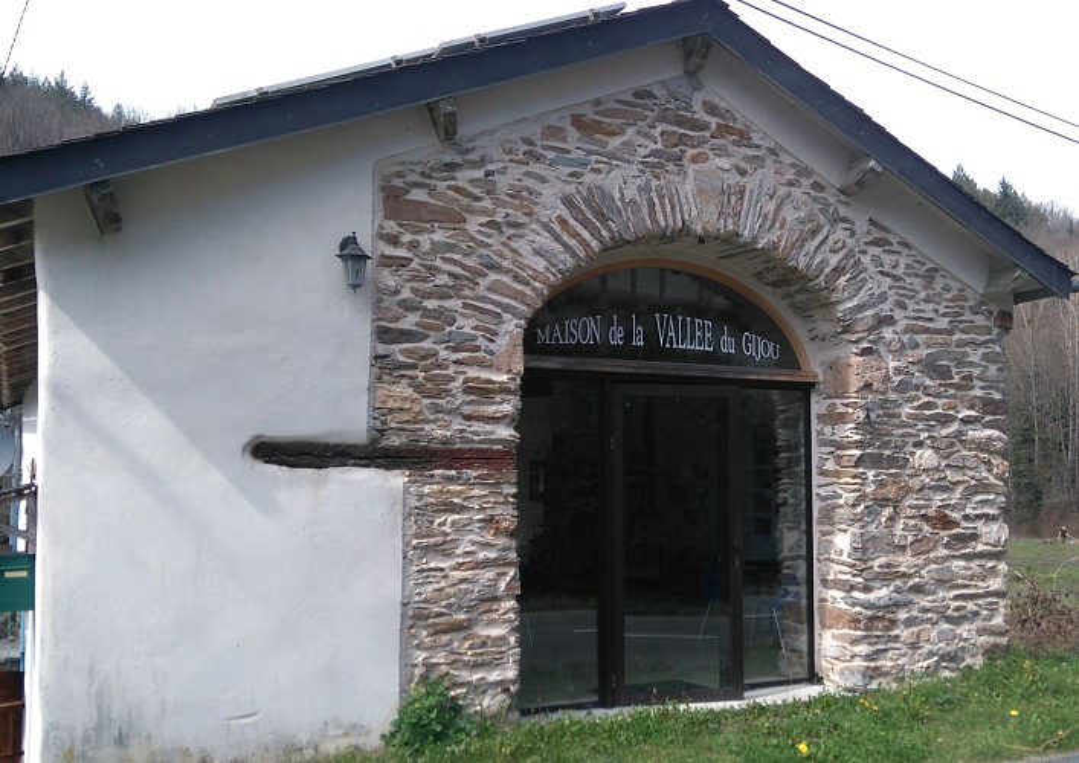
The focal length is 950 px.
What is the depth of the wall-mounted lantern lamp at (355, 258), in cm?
565.2
